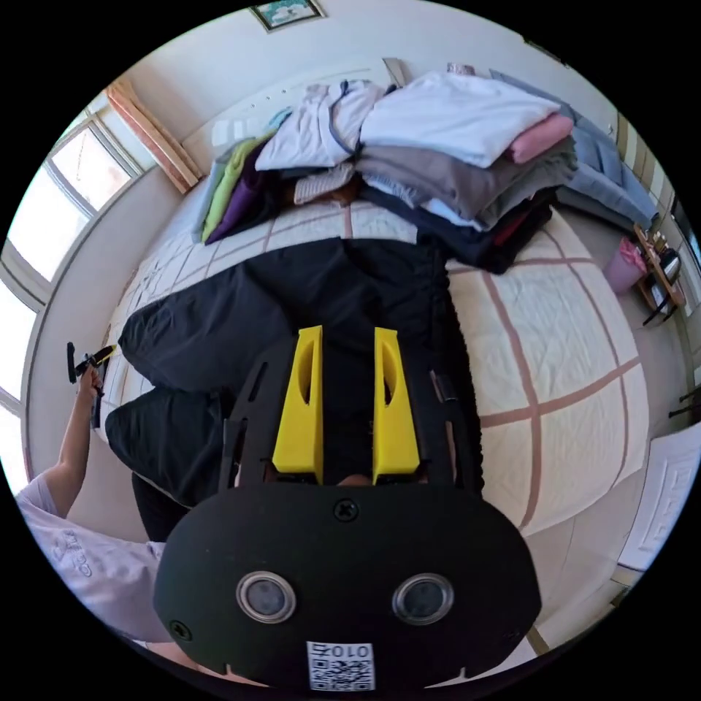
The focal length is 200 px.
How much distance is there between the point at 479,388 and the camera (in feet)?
0.620

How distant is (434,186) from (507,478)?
0.313 meters

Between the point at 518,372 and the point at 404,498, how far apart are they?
216mm

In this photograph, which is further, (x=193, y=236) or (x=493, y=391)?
(x=193, y=236)

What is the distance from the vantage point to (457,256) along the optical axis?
0.801ft

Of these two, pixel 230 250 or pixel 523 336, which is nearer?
pixel 523 336

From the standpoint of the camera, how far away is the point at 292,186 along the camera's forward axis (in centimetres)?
34.8

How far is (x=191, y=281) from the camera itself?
434 mm

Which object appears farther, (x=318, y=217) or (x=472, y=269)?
(x=318, y=217)

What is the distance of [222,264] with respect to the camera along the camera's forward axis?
0.408 meters

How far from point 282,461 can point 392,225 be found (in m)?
0.371

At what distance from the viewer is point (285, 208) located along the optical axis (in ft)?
1.380

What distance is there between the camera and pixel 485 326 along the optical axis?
21.0cm

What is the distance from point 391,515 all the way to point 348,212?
0.448 m

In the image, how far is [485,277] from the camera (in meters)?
0.230

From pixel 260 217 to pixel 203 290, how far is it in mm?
217

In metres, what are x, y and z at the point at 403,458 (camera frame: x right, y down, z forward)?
(0.018, 0.034, 0.062)

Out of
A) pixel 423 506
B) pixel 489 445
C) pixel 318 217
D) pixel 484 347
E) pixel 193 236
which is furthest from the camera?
pixel 193 236

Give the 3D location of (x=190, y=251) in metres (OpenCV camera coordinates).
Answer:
(-0.552, -0.362, 0.520)

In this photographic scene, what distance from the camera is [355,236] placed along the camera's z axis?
31.9 cm

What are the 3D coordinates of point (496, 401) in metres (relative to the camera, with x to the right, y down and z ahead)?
(0.152, 0.047, 0.178)

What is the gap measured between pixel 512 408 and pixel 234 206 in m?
0.629

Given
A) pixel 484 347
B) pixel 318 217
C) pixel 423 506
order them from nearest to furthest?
pixel 423 506
pixel 484 347
pixel 318 217
